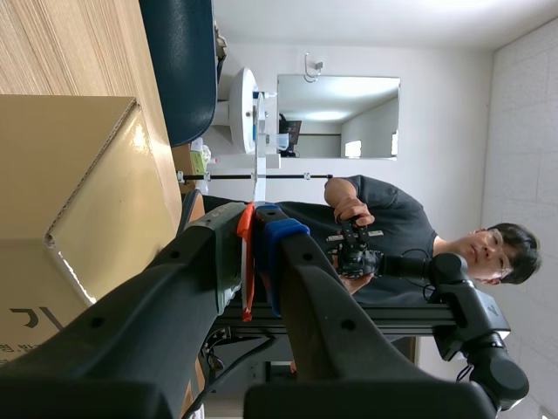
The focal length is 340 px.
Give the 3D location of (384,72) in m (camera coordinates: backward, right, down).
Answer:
(-2.512, 0.738, -1.003)

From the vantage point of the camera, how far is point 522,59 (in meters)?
2.210

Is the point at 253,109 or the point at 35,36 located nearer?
the point at 35,36

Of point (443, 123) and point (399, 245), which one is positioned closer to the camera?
point (399, 245)

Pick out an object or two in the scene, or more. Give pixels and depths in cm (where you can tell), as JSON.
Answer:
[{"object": "paddle", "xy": [258, 140]}, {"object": "person", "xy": [392, 236], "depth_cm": 108.7}]

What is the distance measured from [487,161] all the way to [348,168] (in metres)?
1.046

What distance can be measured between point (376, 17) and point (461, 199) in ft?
4.807

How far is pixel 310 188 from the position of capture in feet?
8.702

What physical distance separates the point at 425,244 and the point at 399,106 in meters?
1.735

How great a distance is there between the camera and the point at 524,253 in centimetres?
98.6

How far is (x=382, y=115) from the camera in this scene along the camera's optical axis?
2.745 meters

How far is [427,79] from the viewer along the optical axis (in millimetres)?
2514

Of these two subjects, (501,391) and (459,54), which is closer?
(501,391)

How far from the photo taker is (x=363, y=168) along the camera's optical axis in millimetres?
2616

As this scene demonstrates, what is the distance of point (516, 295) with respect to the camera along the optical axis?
2.271m

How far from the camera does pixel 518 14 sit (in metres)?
1.953

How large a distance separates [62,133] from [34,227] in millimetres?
57

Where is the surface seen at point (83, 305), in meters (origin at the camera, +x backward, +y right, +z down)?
(-0.130, -0.078, 0.038)
